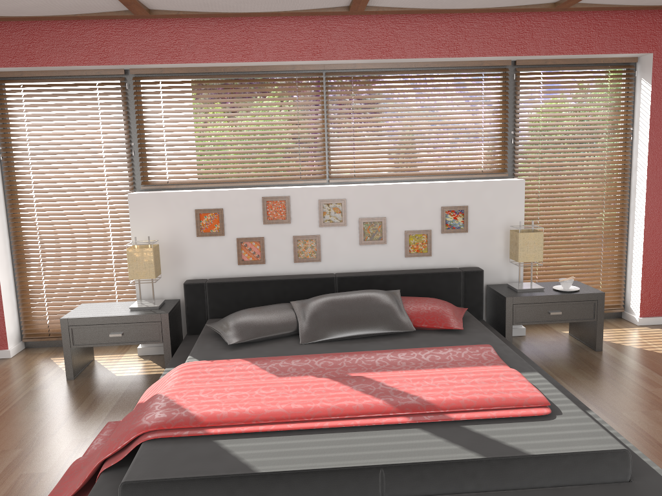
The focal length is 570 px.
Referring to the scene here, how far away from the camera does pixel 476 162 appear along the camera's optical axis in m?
4.50

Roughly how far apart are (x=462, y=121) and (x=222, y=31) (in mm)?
1913

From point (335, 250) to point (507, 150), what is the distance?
5.25 feet

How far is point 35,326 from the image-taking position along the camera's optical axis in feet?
14.7

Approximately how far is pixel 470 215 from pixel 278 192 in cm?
143

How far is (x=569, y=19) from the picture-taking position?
4202 millimetres

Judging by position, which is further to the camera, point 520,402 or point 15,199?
point 15,199

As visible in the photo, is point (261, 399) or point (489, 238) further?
point (489, 238)

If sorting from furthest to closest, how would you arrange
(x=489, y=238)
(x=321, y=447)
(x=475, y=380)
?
(x=489, y=238) > (x=475, y=380) > (x=321, y=447)

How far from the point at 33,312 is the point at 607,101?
481 centimetres

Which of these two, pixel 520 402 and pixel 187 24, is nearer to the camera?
pixel 520 402

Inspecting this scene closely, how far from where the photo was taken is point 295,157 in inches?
174

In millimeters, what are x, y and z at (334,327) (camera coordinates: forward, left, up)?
(3459, -21, -482)

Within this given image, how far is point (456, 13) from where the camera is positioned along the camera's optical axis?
4143 millimetres

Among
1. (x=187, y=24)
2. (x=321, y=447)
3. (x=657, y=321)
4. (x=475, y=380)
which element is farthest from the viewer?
(x=657, y=321)

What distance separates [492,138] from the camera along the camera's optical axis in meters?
4.48

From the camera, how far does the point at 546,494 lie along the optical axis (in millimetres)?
2048

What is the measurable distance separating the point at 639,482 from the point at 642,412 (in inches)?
43.6

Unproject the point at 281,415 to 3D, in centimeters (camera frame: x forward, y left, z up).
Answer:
(238, 20, -70)

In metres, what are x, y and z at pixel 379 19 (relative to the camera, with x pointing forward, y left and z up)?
(4.11, -0.35, 1.64)

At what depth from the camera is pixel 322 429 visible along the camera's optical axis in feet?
7.65

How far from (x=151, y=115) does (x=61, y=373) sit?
77.2 inches

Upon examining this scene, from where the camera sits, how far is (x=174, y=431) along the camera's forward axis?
2311 millimetres
